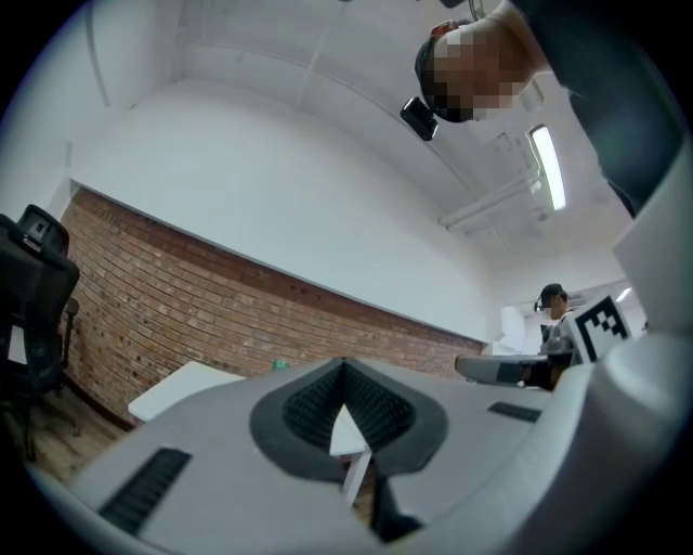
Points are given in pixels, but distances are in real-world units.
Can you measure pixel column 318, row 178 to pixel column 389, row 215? Somewhere around 0.71 metres.
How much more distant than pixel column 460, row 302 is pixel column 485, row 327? Around 0.31 metres, I think.
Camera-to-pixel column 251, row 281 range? Estimated at 0.94 metres.
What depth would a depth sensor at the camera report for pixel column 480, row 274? 2.29 metres from the camera.
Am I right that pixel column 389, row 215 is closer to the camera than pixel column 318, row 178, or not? no
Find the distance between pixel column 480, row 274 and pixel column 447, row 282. Around 1.27 metres.
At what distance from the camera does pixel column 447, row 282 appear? Pixel column 447, row 282 sits about 1.68 metres away.
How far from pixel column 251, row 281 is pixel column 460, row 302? Somewhere around 2.19 metres.
